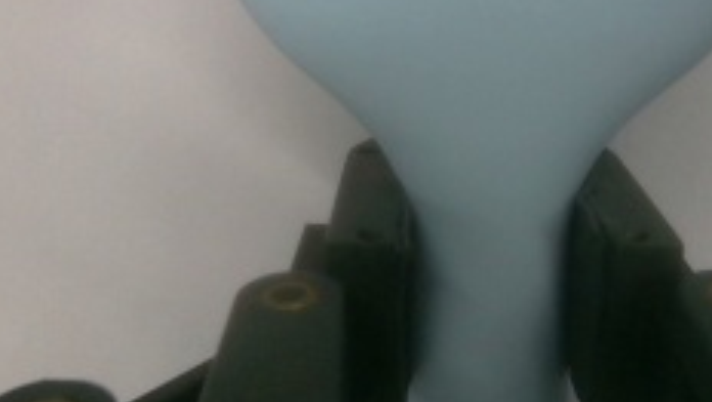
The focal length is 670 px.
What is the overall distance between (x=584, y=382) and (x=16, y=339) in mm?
125

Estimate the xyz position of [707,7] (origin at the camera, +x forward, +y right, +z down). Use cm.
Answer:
(7.1, 4.0, -2.2)

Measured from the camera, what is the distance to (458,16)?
71mm

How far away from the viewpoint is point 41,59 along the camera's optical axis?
0.15 m

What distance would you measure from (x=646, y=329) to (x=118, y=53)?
4.78 inches

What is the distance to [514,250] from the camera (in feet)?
0.26

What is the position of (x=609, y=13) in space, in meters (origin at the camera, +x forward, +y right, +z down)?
(0.070, 0.028, -0.021)

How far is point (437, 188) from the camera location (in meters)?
0.08

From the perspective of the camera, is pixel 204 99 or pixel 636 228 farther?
pixel 204 99

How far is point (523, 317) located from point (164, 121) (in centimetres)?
9.5

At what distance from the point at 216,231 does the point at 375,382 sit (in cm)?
7.5

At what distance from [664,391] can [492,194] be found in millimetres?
28

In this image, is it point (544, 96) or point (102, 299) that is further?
point (102, 299)

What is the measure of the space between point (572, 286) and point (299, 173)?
72 millimetres

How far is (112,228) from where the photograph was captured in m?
0.15

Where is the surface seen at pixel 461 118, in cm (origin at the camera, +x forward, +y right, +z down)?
(7.6, 1.2, -1.0)

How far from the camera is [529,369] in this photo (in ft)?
0.26

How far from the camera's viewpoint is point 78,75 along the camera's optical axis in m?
0.15

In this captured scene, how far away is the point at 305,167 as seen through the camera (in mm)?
139

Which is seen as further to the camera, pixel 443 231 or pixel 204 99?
pixel 204 99

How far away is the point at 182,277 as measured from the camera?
0.14 meters
